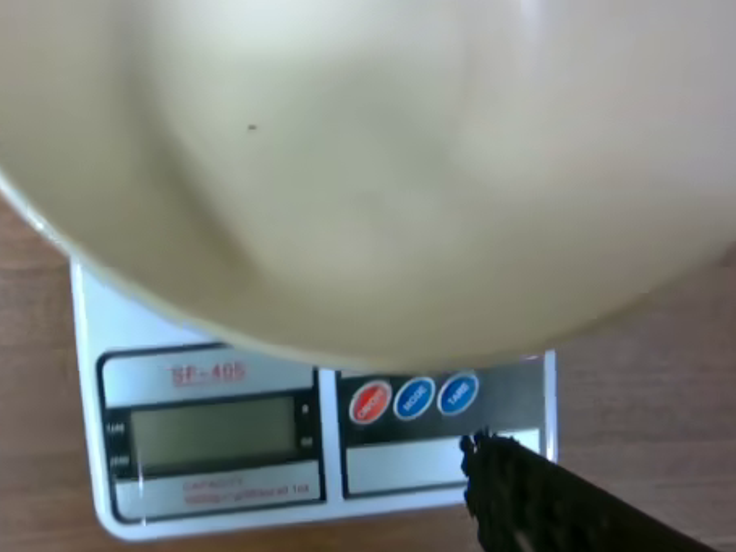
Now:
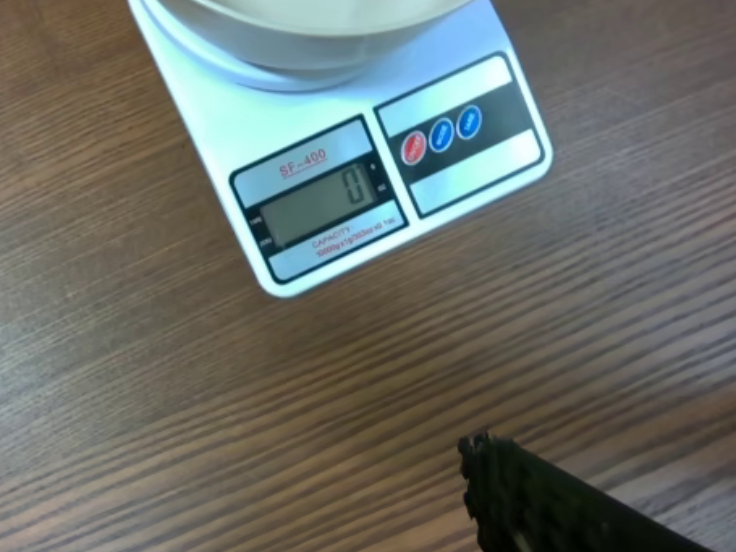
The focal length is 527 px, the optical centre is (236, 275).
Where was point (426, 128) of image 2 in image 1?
[396, 382]
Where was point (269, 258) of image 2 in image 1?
[117, 484]
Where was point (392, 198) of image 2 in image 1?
[316, 459]
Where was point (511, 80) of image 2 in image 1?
[537, 357]
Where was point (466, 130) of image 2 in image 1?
[450, 403]
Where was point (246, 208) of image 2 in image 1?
[108, 407]
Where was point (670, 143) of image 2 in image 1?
[714, 492]
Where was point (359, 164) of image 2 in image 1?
[288, 400]
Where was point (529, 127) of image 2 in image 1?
[537, 425]
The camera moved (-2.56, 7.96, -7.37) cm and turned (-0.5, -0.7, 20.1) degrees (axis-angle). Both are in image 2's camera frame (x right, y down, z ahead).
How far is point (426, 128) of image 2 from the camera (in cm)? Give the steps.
Match in image 1: (396, 382)
Lens distortion: small
Without the rotation = (396, 382) rotated by (0.5, 0.7, -20.1) degrees = (429, 315)
Shift in y = 315 - 128 = 187 px
Pixels from centre = 315 - 275 = 40 px
Depth = (focal length · move down - pixels from centre · move ahead) / shift = (527 · 7.96 - 40 · (-7.37)) / 187 = (4194.92 - (-294.8)) / 187 = 4489.72 / 187 = 24.0 cm
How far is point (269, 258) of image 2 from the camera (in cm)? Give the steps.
Match in image 1: (117, 484)
Lens distortion: small
Without the rotation = (117, 484) rotated by (0.5, 0.7, -20.1) degrees = (202, 505)
Shift in y = 505 - 258 = 247 px
Pixels from centre = 505 - 275 = 230 px
Depth = (focal length · move down - pixels from centre · move ahead) / shift = (527 · 7.96 - 230 · (-7.37)) / 247 = (4194.92 - (-1695.1)) / 247 = 5890.02 / 247 = 23.8 cm
